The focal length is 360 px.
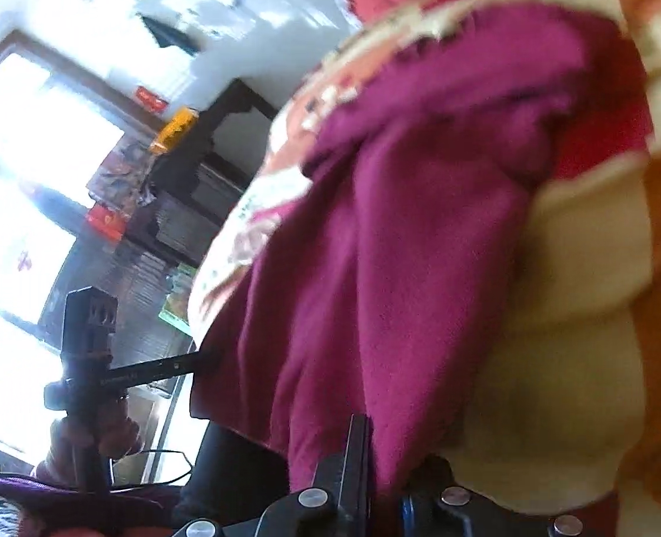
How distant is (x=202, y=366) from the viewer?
315 millimetres

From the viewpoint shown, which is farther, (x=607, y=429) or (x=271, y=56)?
(x=271, y=56)

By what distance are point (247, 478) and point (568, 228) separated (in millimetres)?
338

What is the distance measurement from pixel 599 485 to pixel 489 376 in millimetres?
77

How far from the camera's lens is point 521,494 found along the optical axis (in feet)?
0.411

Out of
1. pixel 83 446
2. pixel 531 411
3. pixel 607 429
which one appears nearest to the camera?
pixel 607 429

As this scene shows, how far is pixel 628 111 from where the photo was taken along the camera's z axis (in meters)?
0.172

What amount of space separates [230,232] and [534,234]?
51.9 cm

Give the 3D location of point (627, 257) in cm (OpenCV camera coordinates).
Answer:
(13.6, -1.2, 12.8)

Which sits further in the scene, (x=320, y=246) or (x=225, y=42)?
(x=225, y=42)

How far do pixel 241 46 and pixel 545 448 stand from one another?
6.862ft

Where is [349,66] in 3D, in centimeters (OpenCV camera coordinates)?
(2.3, -36.7, 58.2)

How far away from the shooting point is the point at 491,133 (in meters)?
0.229

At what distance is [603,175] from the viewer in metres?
0.151

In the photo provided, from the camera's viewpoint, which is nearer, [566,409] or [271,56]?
[566,409]

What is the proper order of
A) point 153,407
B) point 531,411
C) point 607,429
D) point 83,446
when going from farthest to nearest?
point 153,407 > point 83,446 > point 531,411 > point 607,429

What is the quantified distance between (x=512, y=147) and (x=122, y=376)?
0.342 m

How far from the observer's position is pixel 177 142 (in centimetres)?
165.0

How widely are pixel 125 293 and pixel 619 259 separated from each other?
2.541 meters

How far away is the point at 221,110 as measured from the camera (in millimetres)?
1798

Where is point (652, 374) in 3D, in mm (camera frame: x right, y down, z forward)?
(135, 38, 104)

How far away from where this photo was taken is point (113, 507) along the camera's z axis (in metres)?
0.248

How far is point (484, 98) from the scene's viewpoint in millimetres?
250
